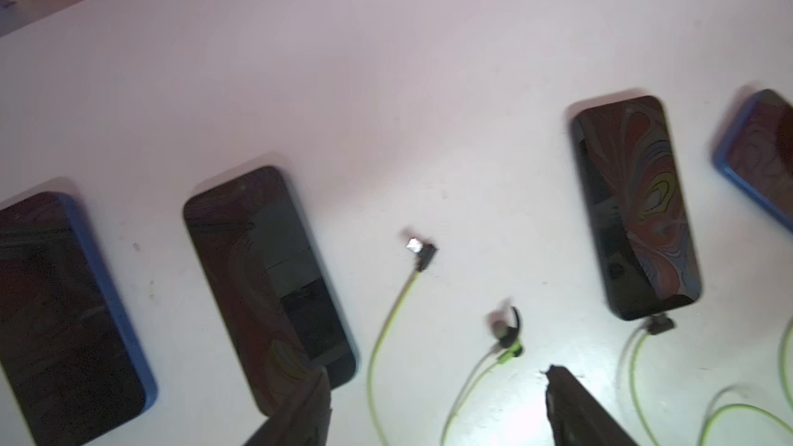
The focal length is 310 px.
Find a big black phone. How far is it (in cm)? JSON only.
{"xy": [620, 132], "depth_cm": 23.0}
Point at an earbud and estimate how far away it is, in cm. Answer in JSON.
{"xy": [506, 332], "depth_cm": 21.5}
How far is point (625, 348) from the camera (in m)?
0.227
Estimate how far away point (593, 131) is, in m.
0.228
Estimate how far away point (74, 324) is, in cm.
19.5
